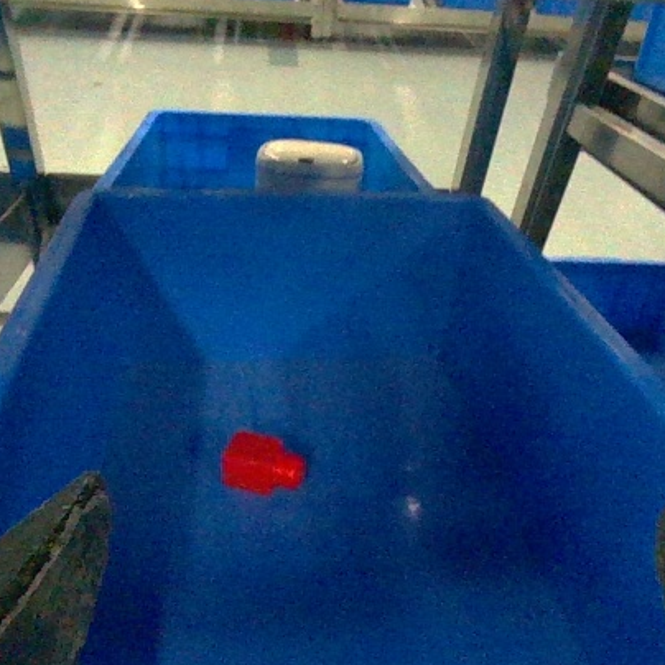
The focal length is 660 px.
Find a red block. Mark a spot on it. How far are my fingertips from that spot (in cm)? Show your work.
Where the fingertips would meet: at (381, 497), depth ~ 10.1 cm
Red block: at (260, 461), depth ~ 48.9 cm
Forward = object depth - fingertip depth = 48.9 - 10.1 = 38.8 cm
Right of the fingertips ~ -5.5 cm
Down from the fingertips ~ 6.1 cm
Distance = sqrt(forward**2 + right**2 + down**2) = sqrt(38.8**2 + (-5.5)**2 + 6.1**2) = 39.7 cm
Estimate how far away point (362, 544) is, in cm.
46.9
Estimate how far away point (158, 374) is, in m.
0.613
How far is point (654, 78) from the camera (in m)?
0.967
